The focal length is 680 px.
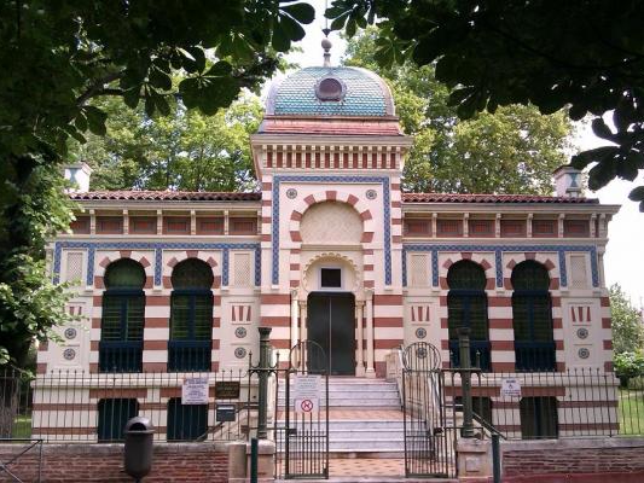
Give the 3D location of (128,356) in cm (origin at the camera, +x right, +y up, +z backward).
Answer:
(-609, -363, -2130)

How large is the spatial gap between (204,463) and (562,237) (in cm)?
1477

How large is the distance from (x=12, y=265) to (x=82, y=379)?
591 centimetres

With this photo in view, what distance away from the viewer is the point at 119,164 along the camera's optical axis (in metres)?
32.1

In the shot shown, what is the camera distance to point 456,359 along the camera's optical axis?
22.2 metres

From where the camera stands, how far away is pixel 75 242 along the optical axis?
71.7ft

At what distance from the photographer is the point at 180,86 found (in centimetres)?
538

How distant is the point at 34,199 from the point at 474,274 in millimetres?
13956

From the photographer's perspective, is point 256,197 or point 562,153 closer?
point 256,197

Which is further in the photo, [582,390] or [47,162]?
[582,390]

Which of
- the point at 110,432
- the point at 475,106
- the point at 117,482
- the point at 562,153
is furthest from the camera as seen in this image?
the point at 562,153

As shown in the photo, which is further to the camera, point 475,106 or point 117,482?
point 117,482

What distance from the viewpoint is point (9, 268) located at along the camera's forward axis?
14.6 m

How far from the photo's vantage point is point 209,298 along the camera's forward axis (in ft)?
72.0

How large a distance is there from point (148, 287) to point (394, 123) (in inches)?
380

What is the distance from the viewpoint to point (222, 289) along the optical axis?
856 inches

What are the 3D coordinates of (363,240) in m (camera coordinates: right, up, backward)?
(1.33, 0.02, -21.96)

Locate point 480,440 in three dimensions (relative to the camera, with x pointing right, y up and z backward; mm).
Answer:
(3078, -3866, -13213)

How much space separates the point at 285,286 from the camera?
70.6ft

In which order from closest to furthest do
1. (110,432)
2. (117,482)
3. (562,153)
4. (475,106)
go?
(475,106) → (117,482) → (110,432) → (562,153)

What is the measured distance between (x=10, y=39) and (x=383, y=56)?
3408 millimetres

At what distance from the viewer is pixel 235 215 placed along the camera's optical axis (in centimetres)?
2220

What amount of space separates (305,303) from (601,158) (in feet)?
57.1
